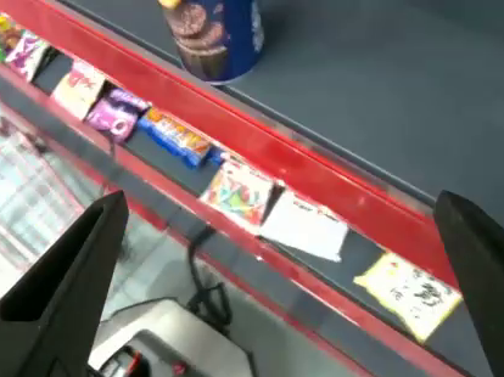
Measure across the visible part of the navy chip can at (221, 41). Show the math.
Physical size ~ 6.1 cm
Endpoints: (175, 41), (262, 41)
Size in the image = 262 - 175 = 87 px
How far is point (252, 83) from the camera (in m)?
0.289
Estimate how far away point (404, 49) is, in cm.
28.5
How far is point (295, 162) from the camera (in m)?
0.279
